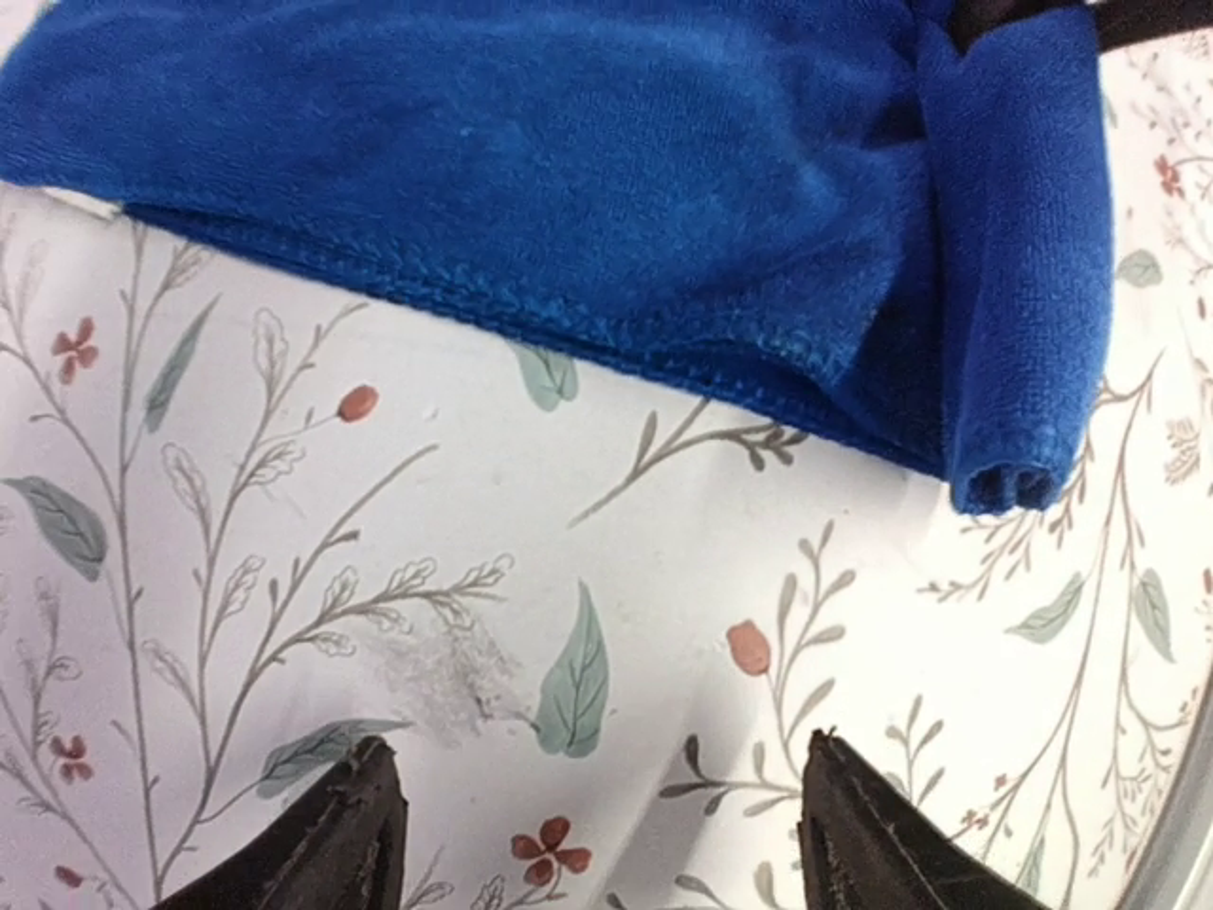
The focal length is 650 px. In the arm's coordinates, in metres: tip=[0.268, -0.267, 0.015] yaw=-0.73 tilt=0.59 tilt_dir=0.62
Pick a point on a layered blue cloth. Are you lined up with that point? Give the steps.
Layered blue cloth: pixel (819, 218)
Spot straight below the gripper: (591, 743)
Offset right in the image ≈ 0.043 m
Offset up in the image ≈ 0.096 m
Image right, in the arm's axes = (cos(yaw), sin(yaw)) = (cos(-0.73), sin(-0.73)) = (0.745, -0.667)
Image up, in the arm's axes = (-sin(yaw), cos(yaw)) = (0.667, 0.745)
Move = offset right · image right + offset up · image up = 0.043 · (0.745, -0.667) + 0.096 · (0.667, 0.745) = (0.096, 0.043) m
Goal = tip + move = (0.268, -0.267) + (0.096, 0.043) = (0.364, -0.224) m
Length of the move = √(0.096² + 0.043²) = 0.105 m
Lined up (within 0.02 m)? 0.105 ≥ 0.02, so no
